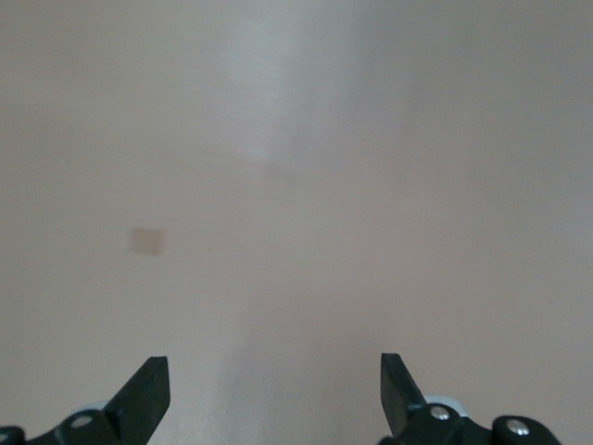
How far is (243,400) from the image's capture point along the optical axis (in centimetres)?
33.2

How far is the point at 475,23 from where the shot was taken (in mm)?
342

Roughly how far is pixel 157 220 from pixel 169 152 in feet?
0.21

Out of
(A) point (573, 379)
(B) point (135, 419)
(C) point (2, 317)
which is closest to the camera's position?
(B) point (135, 419)

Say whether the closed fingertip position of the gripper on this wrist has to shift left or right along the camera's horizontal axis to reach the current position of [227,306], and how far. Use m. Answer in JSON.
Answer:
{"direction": "left", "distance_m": 0.056}

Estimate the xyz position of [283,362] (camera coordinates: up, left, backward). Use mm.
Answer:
(-127, 14, -333)

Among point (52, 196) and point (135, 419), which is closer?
point (135, 419)

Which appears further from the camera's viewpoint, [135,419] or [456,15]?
[456,15]

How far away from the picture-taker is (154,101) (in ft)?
1.07

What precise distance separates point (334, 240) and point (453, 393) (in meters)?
0.19

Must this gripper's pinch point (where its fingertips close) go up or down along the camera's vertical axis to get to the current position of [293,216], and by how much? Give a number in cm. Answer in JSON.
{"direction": "up", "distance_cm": 7.2}

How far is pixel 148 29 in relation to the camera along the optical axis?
32.7cm

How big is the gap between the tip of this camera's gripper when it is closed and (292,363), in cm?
18.2

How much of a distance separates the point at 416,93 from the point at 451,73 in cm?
4.0

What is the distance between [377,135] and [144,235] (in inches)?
9.25

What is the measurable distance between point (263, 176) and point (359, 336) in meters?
0.17

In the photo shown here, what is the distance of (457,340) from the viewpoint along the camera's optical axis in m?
0.34

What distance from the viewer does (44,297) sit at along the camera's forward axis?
322mm

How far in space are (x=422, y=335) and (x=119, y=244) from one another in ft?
0.97

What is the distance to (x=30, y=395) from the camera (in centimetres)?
32.2

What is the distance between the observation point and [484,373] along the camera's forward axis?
1.126ft

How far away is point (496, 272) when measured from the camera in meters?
0.34

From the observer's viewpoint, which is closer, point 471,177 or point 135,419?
point 135,419

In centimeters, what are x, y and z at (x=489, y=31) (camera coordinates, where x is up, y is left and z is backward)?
(18.8, -18.4, -34.3)

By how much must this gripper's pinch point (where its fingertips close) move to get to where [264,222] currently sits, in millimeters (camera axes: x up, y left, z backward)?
(66, 22, -168)

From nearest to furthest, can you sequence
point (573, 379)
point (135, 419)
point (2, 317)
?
point (135, 419) → point (2, 317) → point (573, 379)

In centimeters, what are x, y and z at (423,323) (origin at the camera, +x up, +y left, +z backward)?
(-9.2, -11.8, -34.0)
